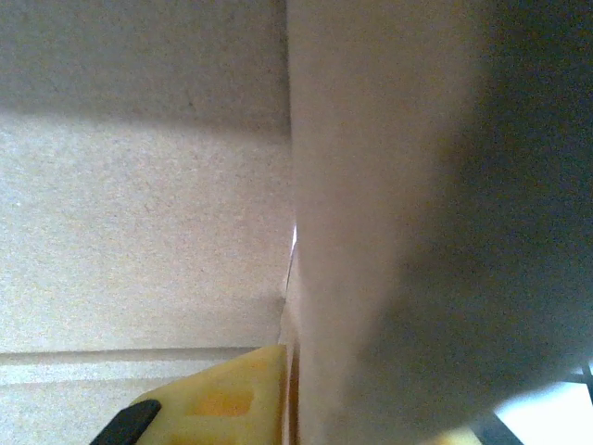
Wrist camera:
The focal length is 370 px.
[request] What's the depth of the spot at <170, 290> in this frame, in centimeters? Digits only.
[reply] 16
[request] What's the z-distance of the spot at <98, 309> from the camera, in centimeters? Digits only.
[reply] 16
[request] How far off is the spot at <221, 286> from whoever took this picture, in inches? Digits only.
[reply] 6
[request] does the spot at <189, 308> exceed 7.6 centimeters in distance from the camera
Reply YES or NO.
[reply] YES
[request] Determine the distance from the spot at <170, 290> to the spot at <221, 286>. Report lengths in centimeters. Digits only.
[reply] 2
